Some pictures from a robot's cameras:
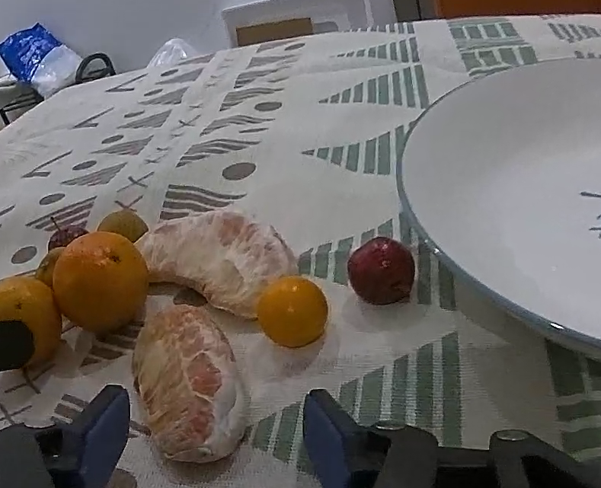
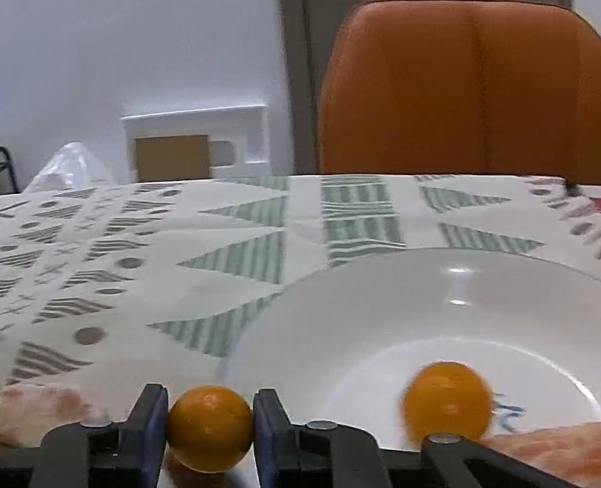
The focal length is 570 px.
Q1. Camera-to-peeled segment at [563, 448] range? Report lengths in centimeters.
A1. 18.9

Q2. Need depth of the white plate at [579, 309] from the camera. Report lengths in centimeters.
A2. 26.6

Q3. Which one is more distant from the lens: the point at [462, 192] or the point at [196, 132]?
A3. point at [196, 132]

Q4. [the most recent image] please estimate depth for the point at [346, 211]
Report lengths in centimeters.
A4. 45.3

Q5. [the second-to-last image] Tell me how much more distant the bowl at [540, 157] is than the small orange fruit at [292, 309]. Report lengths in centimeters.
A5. 5.7

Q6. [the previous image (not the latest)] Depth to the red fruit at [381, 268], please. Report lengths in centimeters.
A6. 20.5

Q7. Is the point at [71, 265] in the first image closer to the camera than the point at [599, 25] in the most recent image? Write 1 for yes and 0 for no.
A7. 1

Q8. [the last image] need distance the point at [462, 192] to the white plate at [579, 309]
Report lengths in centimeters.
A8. 22.7

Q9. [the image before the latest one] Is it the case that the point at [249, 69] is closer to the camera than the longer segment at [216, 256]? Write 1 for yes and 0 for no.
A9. 0

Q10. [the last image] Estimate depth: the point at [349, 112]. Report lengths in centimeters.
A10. 69.0

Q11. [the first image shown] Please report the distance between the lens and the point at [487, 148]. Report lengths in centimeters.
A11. 24.9

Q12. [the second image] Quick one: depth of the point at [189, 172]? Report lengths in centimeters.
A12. 176.9

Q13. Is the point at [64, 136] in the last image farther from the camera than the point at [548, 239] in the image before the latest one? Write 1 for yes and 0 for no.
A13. 1

